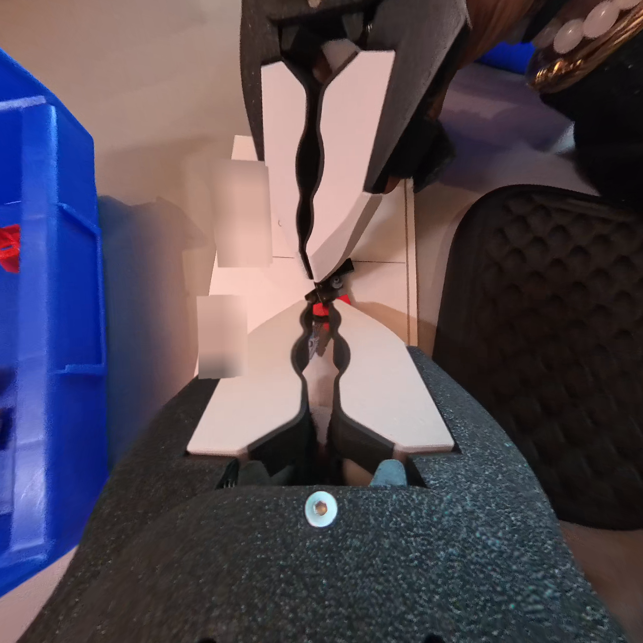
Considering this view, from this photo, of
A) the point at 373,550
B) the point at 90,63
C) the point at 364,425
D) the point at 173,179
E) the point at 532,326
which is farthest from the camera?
the point at 90,63

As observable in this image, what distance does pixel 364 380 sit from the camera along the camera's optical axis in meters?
0.082

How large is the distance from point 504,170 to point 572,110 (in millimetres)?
43

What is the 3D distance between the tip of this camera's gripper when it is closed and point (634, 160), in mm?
196

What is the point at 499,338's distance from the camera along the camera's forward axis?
0.142 metres

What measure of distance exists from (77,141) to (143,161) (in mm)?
49

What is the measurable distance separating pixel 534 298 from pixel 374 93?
12.9cm

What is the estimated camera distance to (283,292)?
16.6cm

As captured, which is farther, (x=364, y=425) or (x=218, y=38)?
(x=218, y=38)

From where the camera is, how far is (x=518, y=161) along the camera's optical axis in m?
0.190

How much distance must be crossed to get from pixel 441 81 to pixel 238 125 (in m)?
0.164

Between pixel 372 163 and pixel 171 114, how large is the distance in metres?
0.190

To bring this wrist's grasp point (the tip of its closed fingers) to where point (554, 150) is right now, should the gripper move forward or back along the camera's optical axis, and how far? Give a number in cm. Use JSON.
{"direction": "forward", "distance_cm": 4.8}

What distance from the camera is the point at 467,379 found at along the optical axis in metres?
0.138

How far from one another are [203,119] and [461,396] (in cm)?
24.6

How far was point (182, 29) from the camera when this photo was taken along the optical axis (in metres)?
0.223

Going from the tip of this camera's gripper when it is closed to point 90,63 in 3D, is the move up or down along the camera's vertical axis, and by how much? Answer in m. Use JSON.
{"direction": "up", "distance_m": 0.195}

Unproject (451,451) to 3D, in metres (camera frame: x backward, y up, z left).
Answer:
(-0.063, -0.030, -0.030)

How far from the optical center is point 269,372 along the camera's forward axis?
0.280 feet

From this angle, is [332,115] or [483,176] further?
[483,176]

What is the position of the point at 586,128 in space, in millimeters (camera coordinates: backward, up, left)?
(-160, 115, -157)

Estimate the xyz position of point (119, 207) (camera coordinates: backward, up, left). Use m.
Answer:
(-0.181, 0.077, 0.136)

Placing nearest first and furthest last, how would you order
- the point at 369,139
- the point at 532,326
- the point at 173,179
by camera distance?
the point at 369,139
the point at 532,326
the point at 173,179

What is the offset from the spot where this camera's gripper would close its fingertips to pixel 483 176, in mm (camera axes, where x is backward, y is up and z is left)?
(-43, 92, -113)

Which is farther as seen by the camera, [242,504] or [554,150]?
[554,150]

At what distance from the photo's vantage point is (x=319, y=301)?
0.523 ft

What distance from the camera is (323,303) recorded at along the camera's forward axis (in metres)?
0.158
